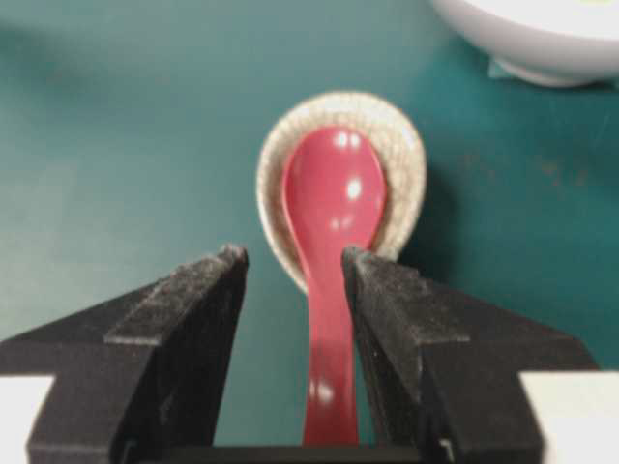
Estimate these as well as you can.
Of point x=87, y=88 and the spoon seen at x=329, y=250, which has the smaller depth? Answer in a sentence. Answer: Measured from the camera, the closer of point x=87, y=88 and the spoon seen at x=329, y=250 is the spoon seen at x=329, y=250.
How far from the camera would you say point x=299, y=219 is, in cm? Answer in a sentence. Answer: The estimated depth of point x=299, y=219 from the camera is 24.6 centimeters.
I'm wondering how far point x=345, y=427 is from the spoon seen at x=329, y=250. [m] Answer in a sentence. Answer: The spoon seen at x=329, y=250 and point x=345, y=427 are 0.069 meters apart.
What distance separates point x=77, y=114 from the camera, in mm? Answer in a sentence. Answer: Point x=77, y=114 has a depth from the camera of 305 millimeters.
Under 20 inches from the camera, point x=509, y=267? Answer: Yes.
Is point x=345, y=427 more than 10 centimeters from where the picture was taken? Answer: Yes.
